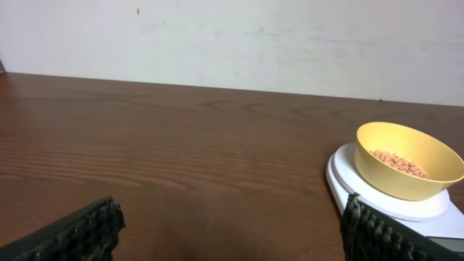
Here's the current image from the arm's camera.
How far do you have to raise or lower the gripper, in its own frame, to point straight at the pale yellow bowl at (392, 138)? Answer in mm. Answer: Down by 86 mm
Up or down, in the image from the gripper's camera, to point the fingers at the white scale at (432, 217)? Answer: Down
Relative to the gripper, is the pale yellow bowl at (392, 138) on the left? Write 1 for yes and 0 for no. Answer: 0
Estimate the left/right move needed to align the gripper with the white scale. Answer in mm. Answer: Right by 232 mm
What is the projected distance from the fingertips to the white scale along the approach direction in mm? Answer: 130 mm
